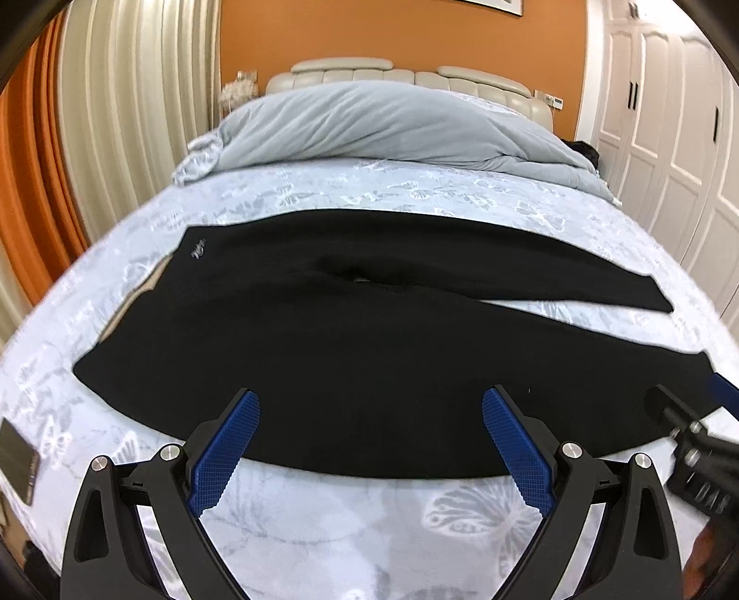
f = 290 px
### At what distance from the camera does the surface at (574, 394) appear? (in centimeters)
22.2 cm

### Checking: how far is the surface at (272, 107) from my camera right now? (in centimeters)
73.3 cm

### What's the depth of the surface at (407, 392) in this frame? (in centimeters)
22.8 cm

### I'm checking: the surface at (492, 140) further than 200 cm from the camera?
Nope

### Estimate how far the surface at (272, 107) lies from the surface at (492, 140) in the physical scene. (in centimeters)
71.9 cm

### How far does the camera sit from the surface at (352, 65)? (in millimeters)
1354 mm

